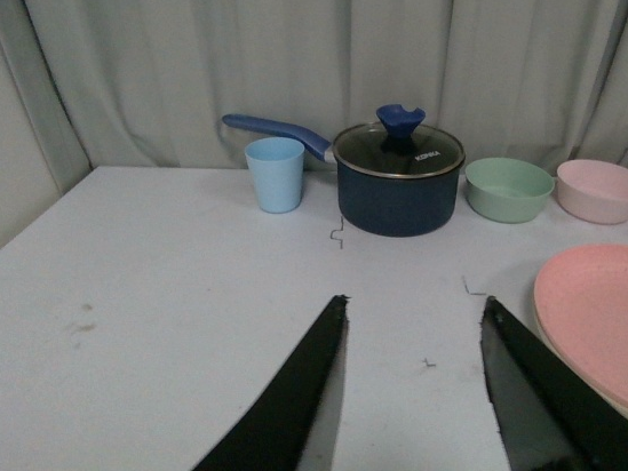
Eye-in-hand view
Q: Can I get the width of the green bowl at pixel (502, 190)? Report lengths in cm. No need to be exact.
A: About 12 cm across.
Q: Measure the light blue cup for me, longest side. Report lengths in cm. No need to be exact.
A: Roughly 10 cm at its longest.
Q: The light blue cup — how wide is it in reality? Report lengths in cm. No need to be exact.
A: Best guess: 6 cm.
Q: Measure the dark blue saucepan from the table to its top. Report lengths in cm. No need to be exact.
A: I'd say 14 cm.
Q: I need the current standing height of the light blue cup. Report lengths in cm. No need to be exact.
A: Its top is 9 cm up.
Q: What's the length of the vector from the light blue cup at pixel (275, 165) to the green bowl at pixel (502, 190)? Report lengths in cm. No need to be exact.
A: They're about 33 cm apart.
